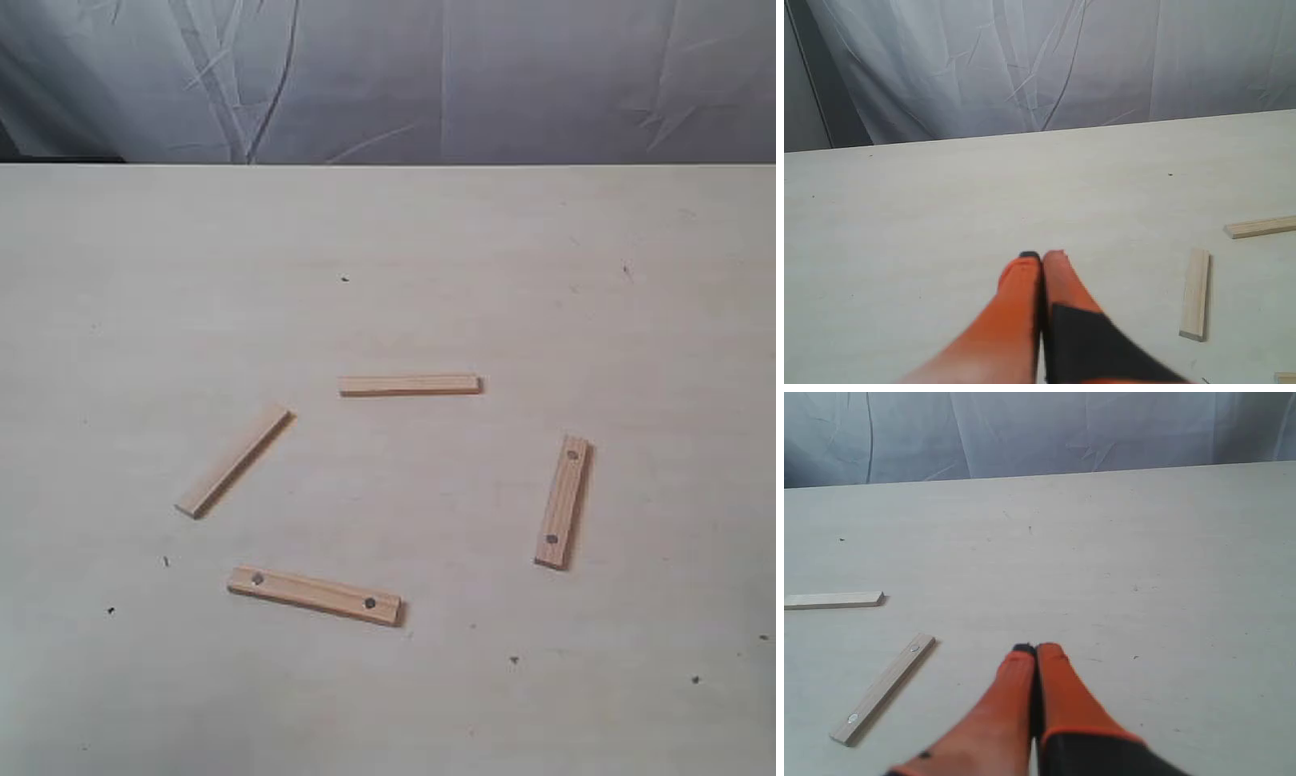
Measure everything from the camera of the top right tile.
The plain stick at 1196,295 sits 292mm from the gripper's fingertips.
